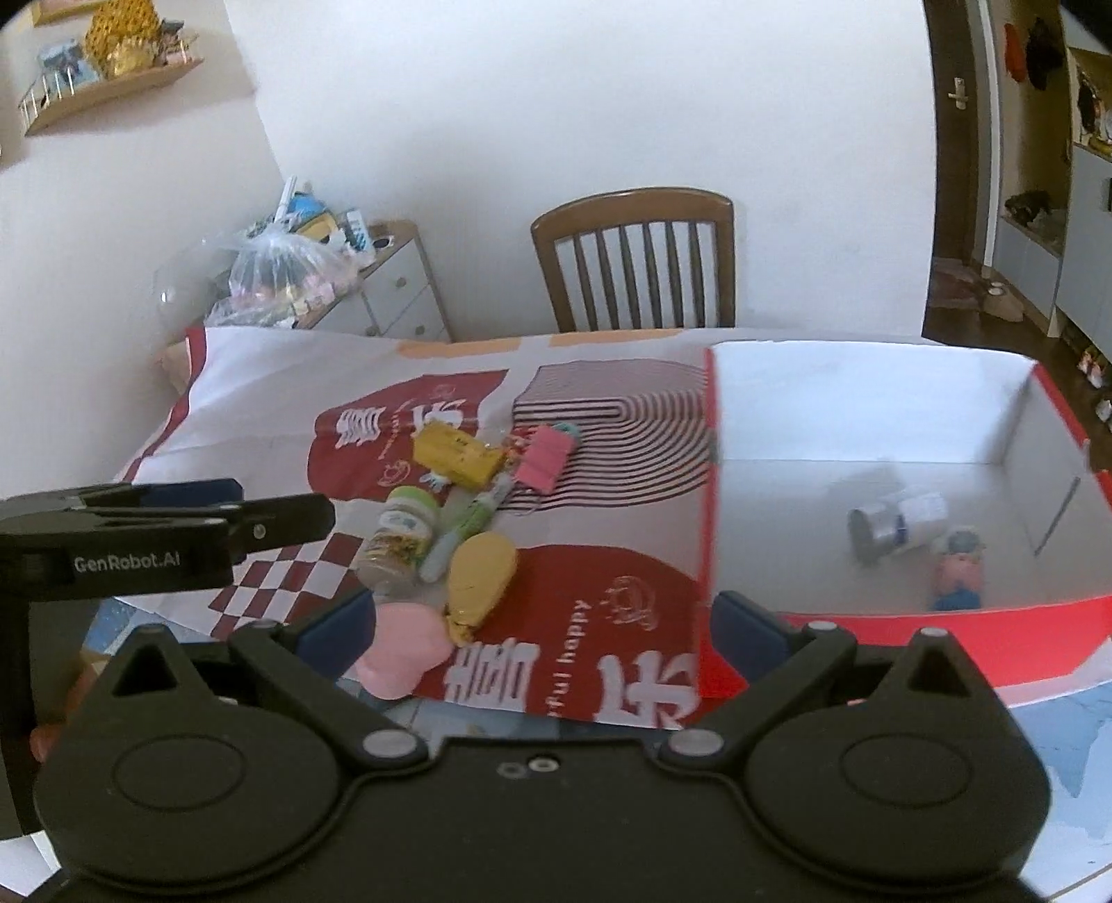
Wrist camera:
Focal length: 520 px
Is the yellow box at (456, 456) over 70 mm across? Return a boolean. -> false
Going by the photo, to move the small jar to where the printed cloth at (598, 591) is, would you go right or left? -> right
